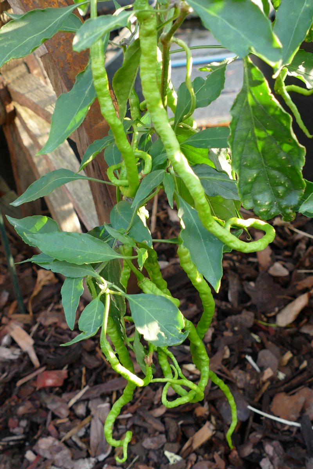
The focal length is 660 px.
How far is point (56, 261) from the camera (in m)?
0.735
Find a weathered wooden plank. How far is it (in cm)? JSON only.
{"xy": [59, 162], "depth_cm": 107.8}
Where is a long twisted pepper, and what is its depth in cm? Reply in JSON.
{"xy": [200, 288], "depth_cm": 74.6}
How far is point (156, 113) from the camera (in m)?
0.626
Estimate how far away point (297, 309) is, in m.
1.185
